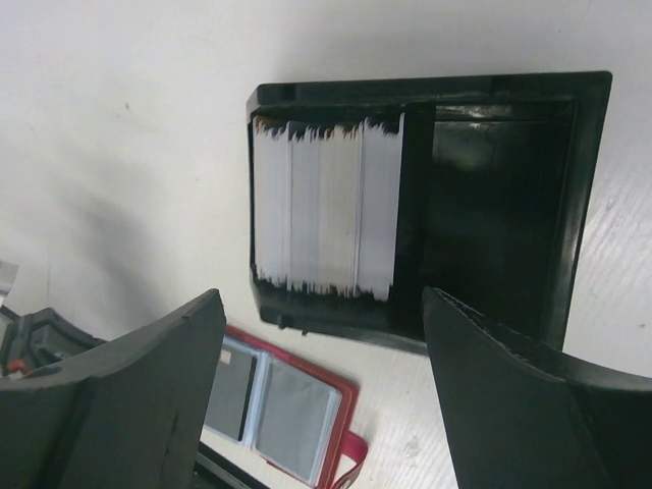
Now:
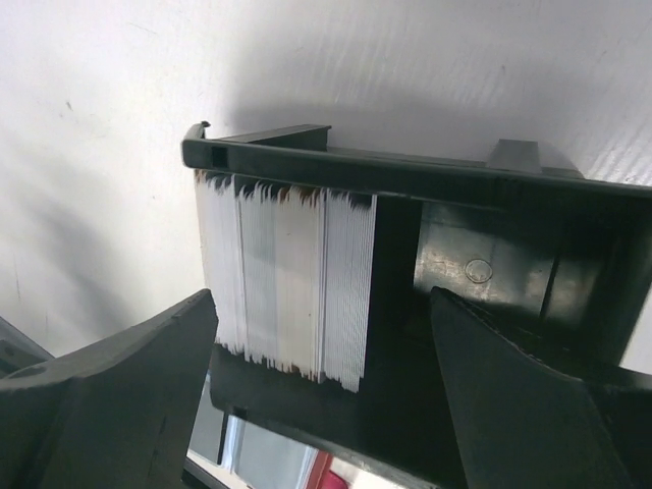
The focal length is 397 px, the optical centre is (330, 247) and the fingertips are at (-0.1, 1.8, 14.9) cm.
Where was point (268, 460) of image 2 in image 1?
[290, 425]
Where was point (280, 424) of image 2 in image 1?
[324, 325]
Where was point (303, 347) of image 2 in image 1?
[340, 267]
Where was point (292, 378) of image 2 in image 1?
[330, 298]
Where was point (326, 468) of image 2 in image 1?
[346, 427]
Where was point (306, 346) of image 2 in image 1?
[343, 266]
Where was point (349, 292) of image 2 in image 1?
[381, 206]
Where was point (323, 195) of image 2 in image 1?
[361, 127]
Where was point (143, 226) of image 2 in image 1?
[182, 209]
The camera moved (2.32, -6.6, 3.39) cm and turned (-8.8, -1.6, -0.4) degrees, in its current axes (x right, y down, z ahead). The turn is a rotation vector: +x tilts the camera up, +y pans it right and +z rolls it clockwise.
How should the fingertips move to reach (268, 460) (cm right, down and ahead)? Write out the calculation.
In image 1: (290, 425)
Lens distortion: small
With the camera's turn undone = (290, 425) rotated by (8.8, 1.6, 0.4) degrees = (302, 355)
Shift in y = 355 − 460 = -105 px
Pixels from centre = 355 − 247 = 108 px
Depth = (focal length × move down − pixels from centre × move ahead) / shift = (397 × (-6.6) − 108 × 3.39) / (-105) = (-2620.2 − 366.12) / (-105) = -2986.32 / (-105) = 28.4 cm
Right of the camera ≈ -4.5 cm
Down from the camera ≈ 15.4 cm
Offset = (right, down, depth) − fingertips = (-4.5, 15.4, 28.4) − (-0.1, 1.8, 14.9) = (-4.4, 13.6, 13.5) cm
Between the fingers? no
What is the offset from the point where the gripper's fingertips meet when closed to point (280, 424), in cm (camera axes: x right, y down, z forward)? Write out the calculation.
In image 1: (324, 325)
Lens distortion: small
With the camera's turn undone = (324, 325) rotated by (8.8, 1.6, 0.4) degrees = (335, 263)
Shift in y = 263 − 424 = -161 px
Pixels from centre = 263 − 247 = 16 px
Depth = (focal length × move down − pixels from centre × move ahead) / shift = (397 × (-6.6) − 16 × 3.39) / (-161) = (-2620.2 − 54.24) / (-161) = -2674.44 / (-161) = 16.6 cm
Right of the camera = (x − centre x) × depth / focal length = (280 − 330) × 16.6 / 397 = -2.1 cm
Down from the camera = (y − centre y) × depth / focal length = (424 − 247) × 16.6 / 397 = 7.4 cm
Offset = (right, down, depth) − fingertips = (-2.1, 7.4, 16.6) − (-0.1, 1.8, 14.9) = (-2.0, 5.6, 1.7) cm
Between the fingers? no
